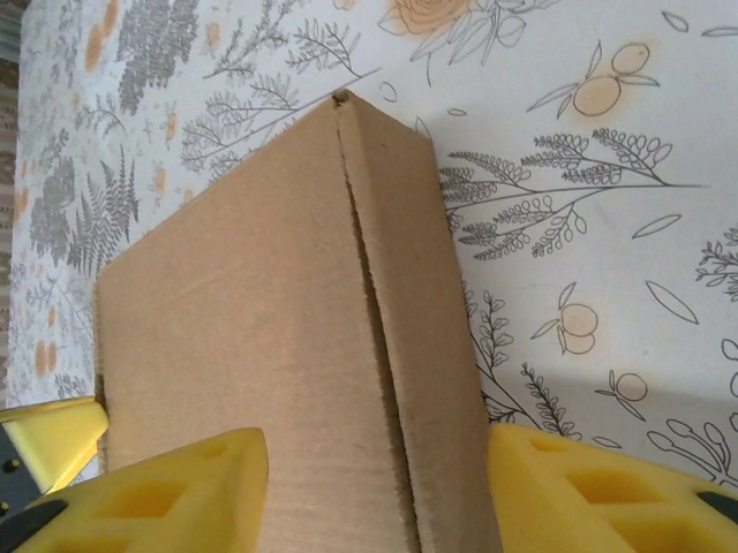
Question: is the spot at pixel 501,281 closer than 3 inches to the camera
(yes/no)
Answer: no

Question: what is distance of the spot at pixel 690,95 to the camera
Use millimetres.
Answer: 106 millimetres

